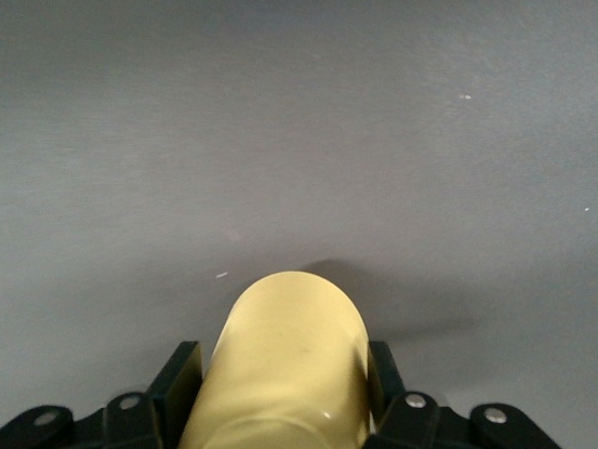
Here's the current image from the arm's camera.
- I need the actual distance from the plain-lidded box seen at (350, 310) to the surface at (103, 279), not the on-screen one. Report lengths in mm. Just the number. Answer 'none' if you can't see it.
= none
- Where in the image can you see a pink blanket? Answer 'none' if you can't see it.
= none
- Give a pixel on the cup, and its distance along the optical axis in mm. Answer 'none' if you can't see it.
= (283, 374), 115 mm
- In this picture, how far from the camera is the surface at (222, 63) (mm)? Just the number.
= 205
